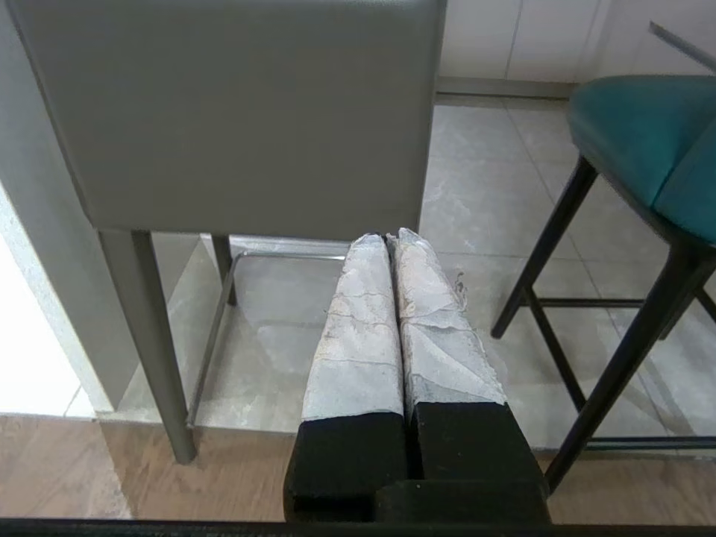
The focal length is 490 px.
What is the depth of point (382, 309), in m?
0.108
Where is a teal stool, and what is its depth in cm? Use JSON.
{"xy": [699, 144], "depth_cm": 51.6}
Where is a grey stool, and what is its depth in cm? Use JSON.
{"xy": [239, 107], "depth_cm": 44.3}
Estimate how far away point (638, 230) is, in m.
1.513
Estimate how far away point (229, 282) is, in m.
1.073
